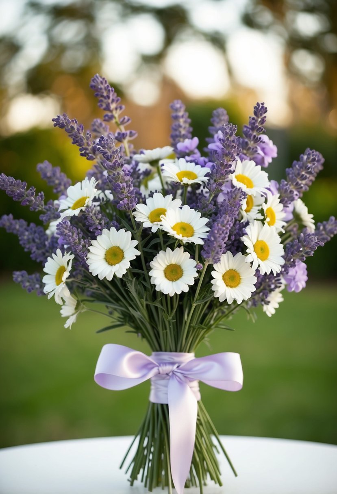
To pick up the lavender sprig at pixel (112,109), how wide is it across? 2.0 cm
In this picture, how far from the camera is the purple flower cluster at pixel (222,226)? 68.6 cm
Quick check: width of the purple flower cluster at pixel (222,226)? 1.9 cm
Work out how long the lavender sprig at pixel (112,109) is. 7.6 cm
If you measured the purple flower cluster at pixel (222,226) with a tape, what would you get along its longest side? 6.1 cm
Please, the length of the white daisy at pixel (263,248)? 4.6 cm
